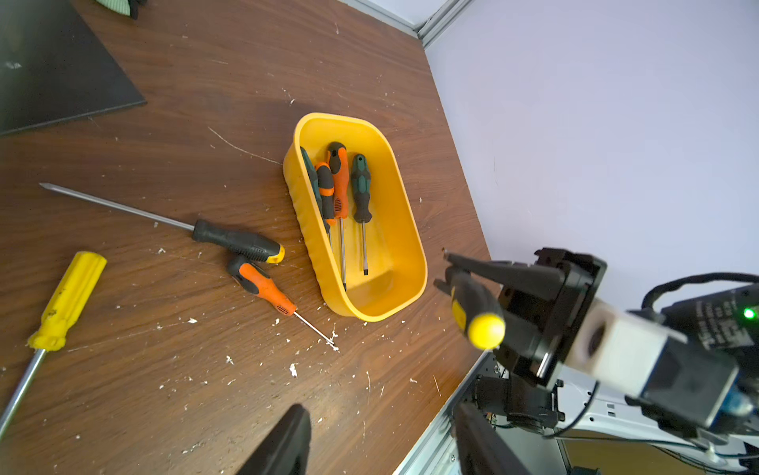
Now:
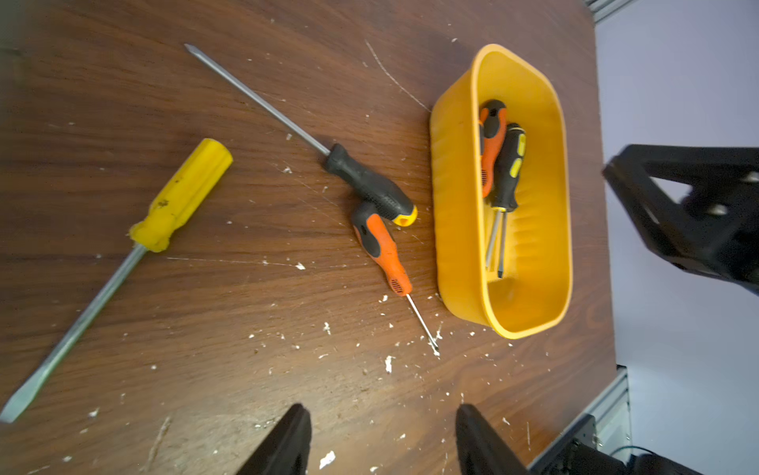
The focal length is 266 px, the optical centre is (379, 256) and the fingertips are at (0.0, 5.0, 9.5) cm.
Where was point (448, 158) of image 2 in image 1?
[300, 201]
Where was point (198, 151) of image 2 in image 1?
[73, 263]
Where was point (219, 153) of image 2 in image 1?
[93, 259]
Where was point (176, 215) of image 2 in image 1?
[67, 318]
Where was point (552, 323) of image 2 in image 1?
[416, 297]
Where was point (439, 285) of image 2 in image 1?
[323, 296]
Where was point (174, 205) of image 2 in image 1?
[63, 311]
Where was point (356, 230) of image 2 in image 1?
[234, 278]
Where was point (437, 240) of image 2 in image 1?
[312, 263]
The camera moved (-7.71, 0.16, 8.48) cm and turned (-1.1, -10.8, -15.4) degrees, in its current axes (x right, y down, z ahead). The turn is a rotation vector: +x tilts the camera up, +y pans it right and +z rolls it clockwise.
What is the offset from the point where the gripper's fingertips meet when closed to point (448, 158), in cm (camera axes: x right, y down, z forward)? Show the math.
Match in image 1: (300, 201)
Lens distortion: small
Corrected for the turn = (300, 201) rotated by (1.1, 10.8, 15.4) degrees = (369, 186)
Shift in x = 369 - 448 = -79 px
Pixels from centre = 369 - 379 = -10 px
Depth = (focal length × move right - pixels from centre × move ahead) / shift = (266 × (-7.71) - (-10) × 8.48) / (-79) = (-2050.86 - (-84.8)) / (-79) = -1966.06 / (-79) = 24.9 cm
Right of the camera ≈ 6.5 cm
Down from the camera ≈ -8.6 cm
From the fingertips = (right, down, depth) - fingertips = (6.5, -8.6, 24.9) - (0.0, 5.0, 9.5) = (6.5, -13.6, 15.4) cm
If I closed now, would that point be between the fingertips? no
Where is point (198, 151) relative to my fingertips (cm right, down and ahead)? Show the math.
Match in image 1: (73, 263)
Lens distortion: small, but non-square pixels can throw off triangulation
Depth by eye ≈ 15.4 cm
Right of the camera ≈ -10.5 cm
Down from the camera ≈ -5.7 cm
From the fingertips = (right, down, depth) - fingertips = (-10.5, -5.7, 15.4) - (0.0, 5.0, 9.5) = (-10.5, -10.7, 5.9) cm
If I closed now, would that point be between the fingertips? no
